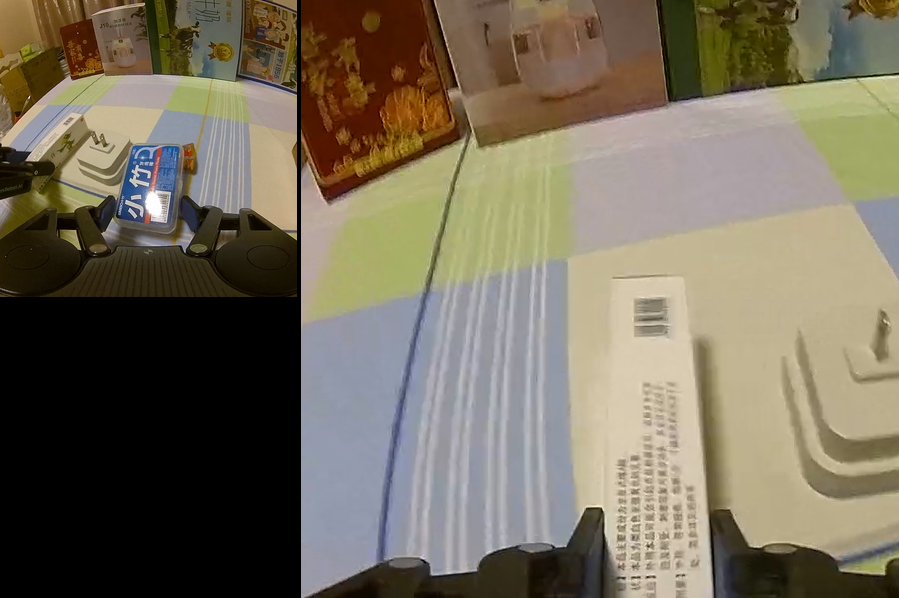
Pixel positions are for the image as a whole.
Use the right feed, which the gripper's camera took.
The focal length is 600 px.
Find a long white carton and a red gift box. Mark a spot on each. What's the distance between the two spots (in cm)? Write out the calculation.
Long white carton: at (656, 430), depth ≈ 14.7 cm
Red gift box: at (356, 62), depth ≈ 30.0 cm
Difference across the image ≈ 28.1 cm
Depth difference = 30.0 − 14.7 = 15.3 cm
Total distance = √(difference across the image² + depth difference²) = √(28.1² + 15.3²) = 32.0 cm
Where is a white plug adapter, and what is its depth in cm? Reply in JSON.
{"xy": [884, 399], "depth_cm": 17.1}
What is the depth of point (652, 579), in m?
0.12
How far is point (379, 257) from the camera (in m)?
0.30
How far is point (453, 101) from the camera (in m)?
0.39
